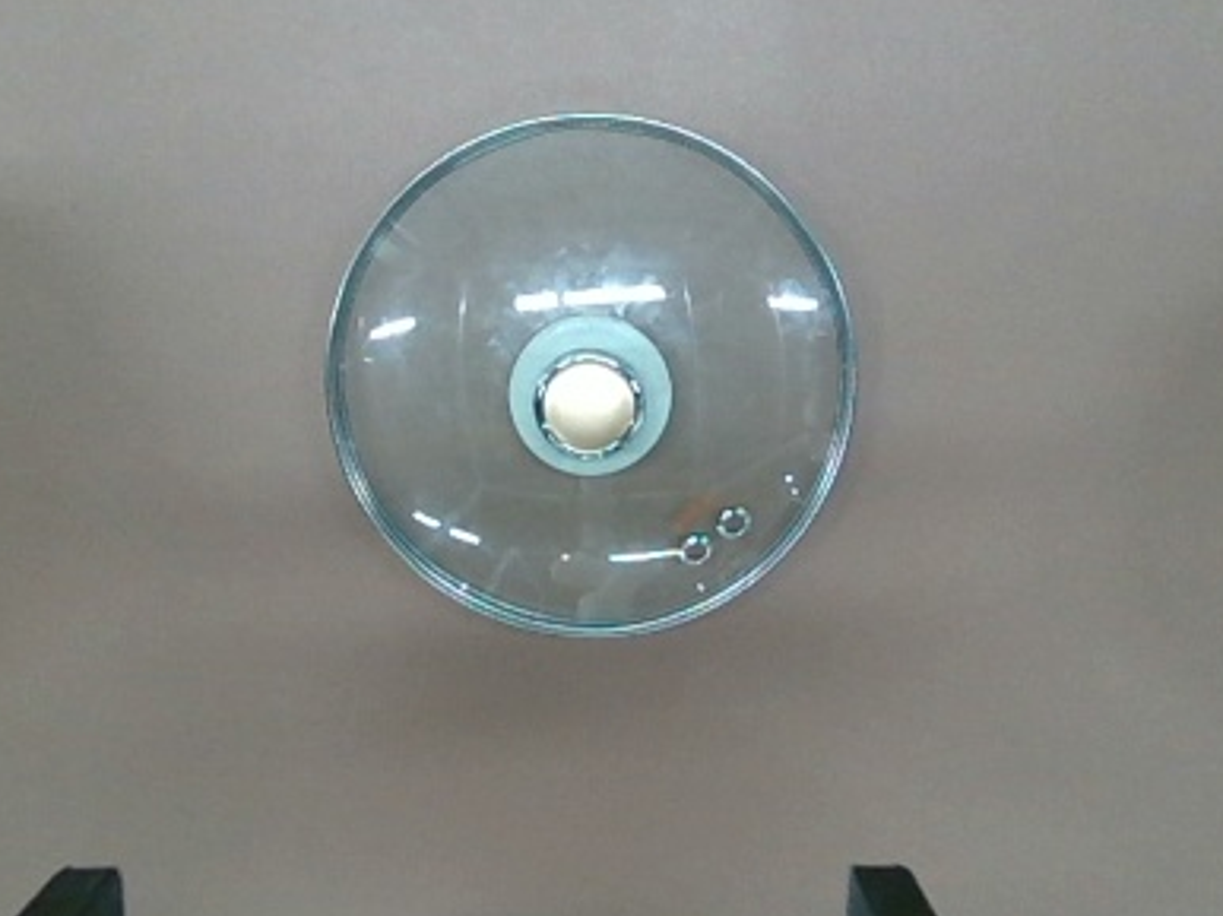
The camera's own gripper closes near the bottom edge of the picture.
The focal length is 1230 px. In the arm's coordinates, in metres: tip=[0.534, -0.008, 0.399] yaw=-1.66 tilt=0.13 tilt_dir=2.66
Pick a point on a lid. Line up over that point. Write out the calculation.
Lid: pixel (590, 372)
Going straight down, the gripper lands at: (584, 404)
Gap right in the image: about 0.003 m
Gap up in the image: about 0.013 m
Image right, in the arm's axes = (cos(yaw), sin(yaw)) = (cos(-1.66), sin(-1.66)) = (-0.089, -0.996)
Image up, in the arm's axes = (-sin(yaw), cos(yaw)) = (0.996, -0.089)
Move = gap right * image right + gap up * image up = 0.003 * (-0.089, -0.996) + 0.013 * (0.996, -0.089) = (0.013, -0.004) m
Target = tip + move = (0.534, -0.008) + (0.013, -0.004) = (0.547, -0.012) m
Length of the move = sqrt(0.013^2 + (-0.004)^2) = 0.014 m
Lined up already (within 0.02 m)? 0.014 < 0.02, so yes
